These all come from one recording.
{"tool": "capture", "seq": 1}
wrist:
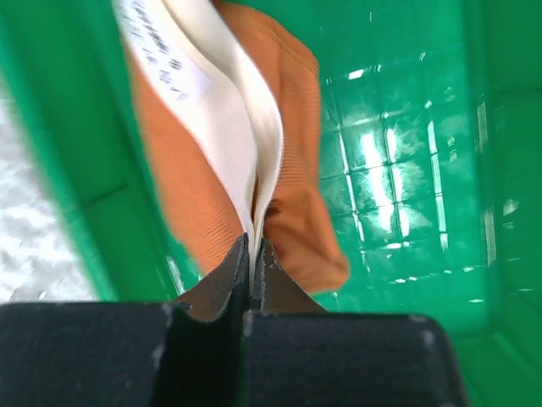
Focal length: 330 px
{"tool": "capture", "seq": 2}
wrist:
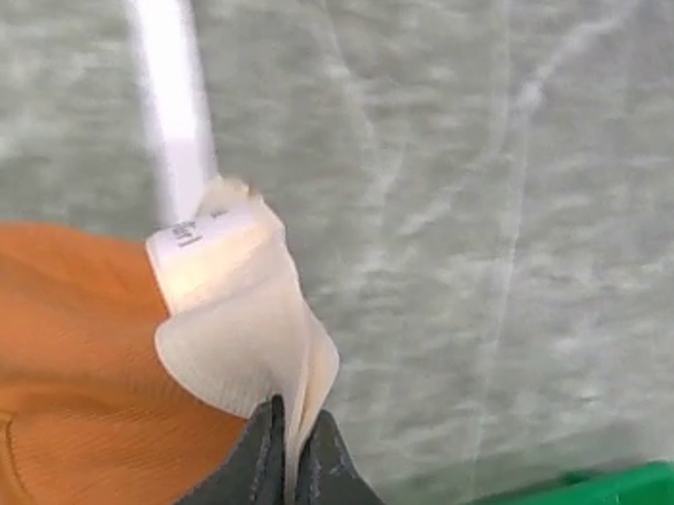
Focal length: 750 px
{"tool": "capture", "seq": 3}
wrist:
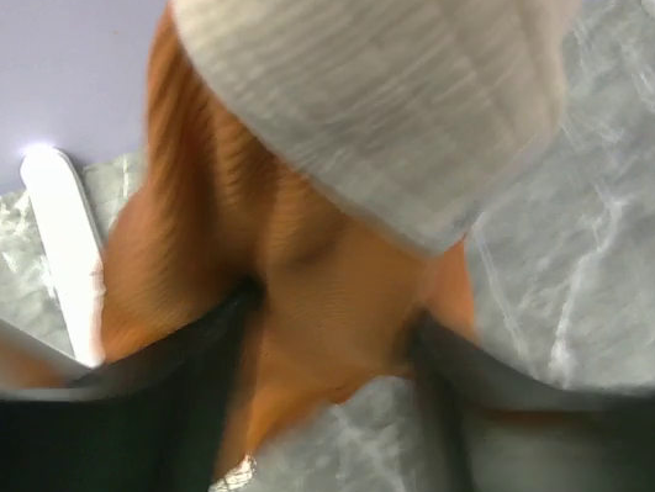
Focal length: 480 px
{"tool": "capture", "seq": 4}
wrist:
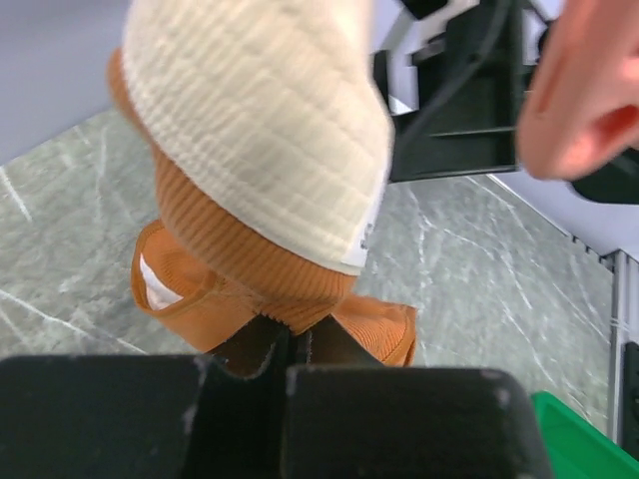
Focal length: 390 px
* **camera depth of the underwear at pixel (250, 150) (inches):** 3.4
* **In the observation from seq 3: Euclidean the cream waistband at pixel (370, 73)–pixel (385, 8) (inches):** 0.4
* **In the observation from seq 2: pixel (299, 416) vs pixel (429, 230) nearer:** pixel (299, 416)
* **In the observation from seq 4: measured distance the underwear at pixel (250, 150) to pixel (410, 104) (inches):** 25.0
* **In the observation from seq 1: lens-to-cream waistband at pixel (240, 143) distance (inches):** 5.6
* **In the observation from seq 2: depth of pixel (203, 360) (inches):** 6.7
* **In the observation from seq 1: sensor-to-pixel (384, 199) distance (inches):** 8.2
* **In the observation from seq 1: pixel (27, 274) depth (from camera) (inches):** 9.5
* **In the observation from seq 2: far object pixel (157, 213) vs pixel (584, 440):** pixel (584, 440)
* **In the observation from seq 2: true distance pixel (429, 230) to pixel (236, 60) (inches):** 6.6
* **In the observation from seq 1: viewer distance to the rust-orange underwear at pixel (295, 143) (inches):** 6.8
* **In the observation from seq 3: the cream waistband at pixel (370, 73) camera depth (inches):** 3.4
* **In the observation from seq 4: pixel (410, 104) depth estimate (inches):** 26.0
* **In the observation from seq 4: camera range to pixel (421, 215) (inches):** 21.2
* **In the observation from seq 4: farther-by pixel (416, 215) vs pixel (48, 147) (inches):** 6.0
